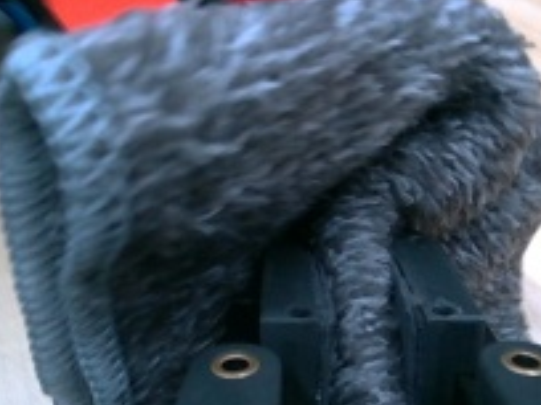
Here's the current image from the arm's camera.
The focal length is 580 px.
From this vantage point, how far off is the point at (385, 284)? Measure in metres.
0.086 metres.

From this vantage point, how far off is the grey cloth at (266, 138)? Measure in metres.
0.082 metres.

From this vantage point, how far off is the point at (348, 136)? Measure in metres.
0.088 metres.

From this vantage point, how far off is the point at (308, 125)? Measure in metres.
0.084 metres.

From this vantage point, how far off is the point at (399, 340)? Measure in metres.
0.082 metres.

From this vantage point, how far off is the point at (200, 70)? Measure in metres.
0.077 metres.

